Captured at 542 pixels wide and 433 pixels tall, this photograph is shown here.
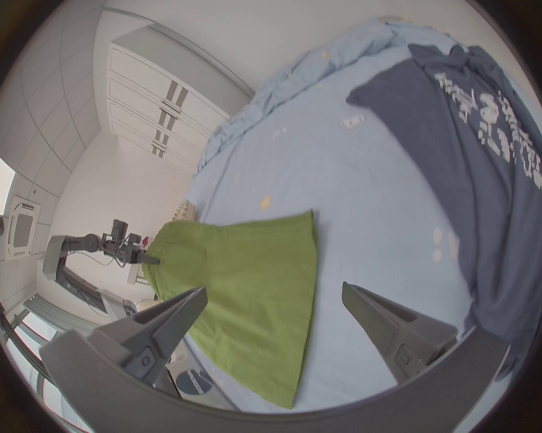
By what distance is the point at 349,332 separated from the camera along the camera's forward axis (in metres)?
0.118

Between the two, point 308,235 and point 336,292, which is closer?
point 336,292

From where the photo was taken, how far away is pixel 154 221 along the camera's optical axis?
9.056ft

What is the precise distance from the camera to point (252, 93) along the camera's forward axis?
1.335 metres

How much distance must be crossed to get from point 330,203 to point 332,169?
6.3 centimetres

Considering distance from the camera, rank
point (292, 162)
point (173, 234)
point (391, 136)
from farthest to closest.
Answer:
point (173, 234) → point (292, 162) → point (391, 136)

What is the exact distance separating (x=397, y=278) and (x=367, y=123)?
0.810 ft

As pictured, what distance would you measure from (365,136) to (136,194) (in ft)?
12.108

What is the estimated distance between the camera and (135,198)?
2.423 metres

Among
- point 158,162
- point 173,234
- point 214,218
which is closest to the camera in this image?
point 173,234

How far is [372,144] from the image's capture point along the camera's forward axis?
0.182 meters

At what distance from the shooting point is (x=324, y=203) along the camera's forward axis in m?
0.209

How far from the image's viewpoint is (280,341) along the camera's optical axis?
158mm

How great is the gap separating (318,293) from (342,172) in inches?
6.86

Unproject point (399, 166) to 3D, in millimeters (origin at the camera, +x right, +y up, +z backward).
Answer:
(166, 66, -145)

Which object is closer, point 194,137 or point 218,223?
point 218,223

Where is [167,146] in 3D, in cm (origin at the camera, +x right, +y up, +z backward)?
(-144.9, 99.9, -168.6)

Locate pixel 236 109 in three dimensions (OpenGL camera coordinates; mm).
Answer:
(-333, 1062, -1232)

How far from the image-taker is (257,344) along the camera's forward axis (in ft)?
0.556

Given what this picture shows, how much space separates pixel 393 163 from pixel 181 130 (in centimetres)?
197.9

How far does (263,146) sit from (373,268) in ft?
1.445

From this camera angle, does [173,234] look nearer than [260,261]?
No

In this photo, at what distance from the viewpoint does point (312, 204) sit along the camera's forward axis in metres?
0.223
